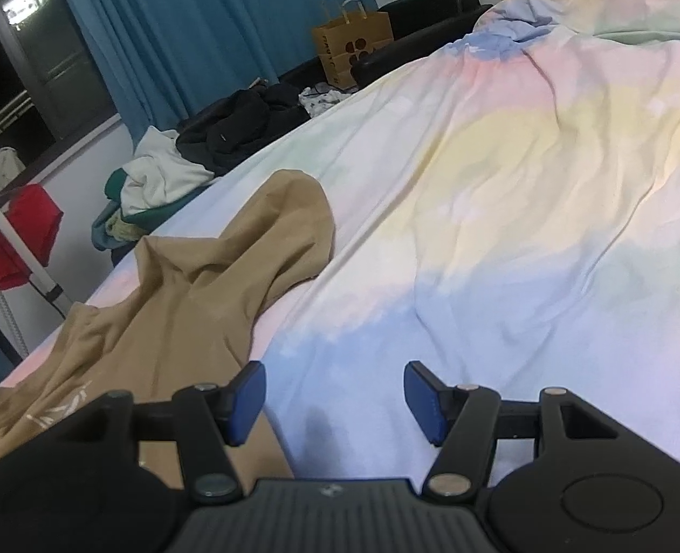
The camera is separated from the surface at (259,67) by 152.8 cm.
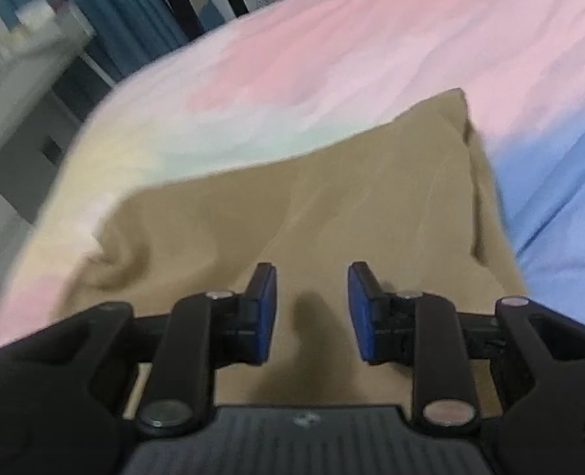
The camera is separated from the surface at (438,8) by 38.9 cm.
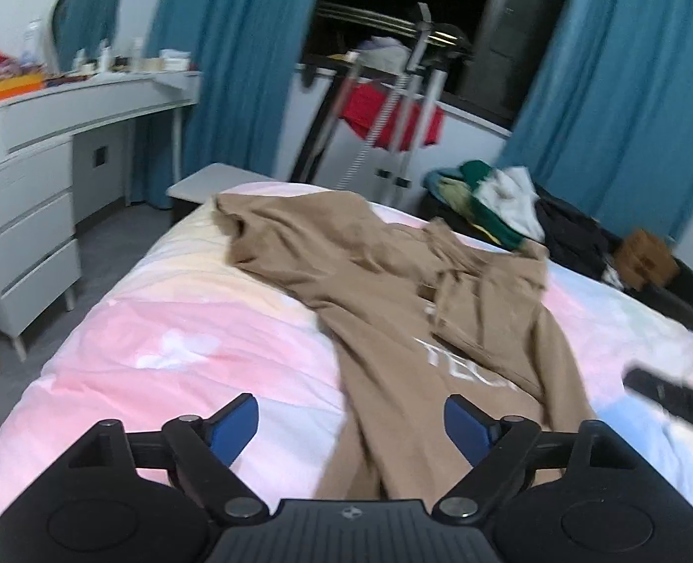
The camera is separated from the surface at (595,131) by 142.2 cm.
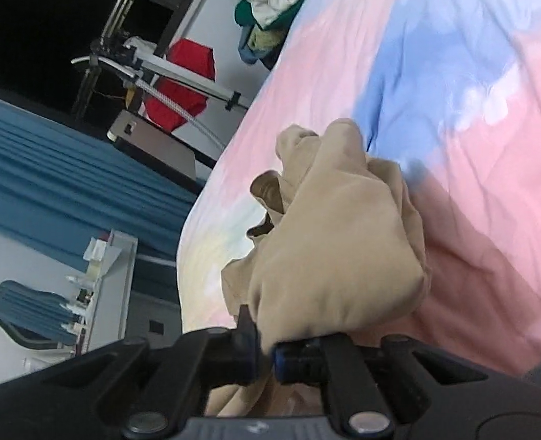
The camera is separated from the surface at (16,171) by 178.0 cm.
